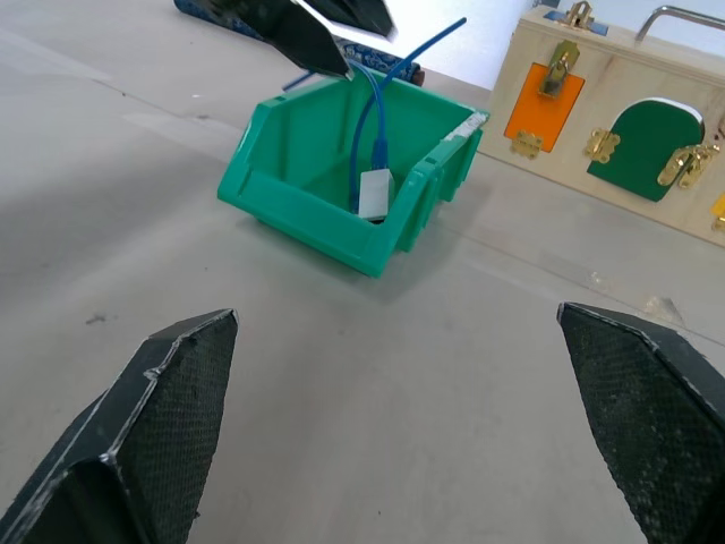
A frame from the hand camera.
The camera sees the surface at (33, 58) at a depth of 45.1 centimetres.
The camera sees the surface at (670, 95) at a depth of 38.5 centimetres.
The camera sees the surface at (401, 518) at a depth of 18.0 centimetres.
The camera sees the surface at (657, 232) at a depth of 42.2 centimetres.
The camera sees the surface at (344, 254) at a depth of 26.8 centimetres.
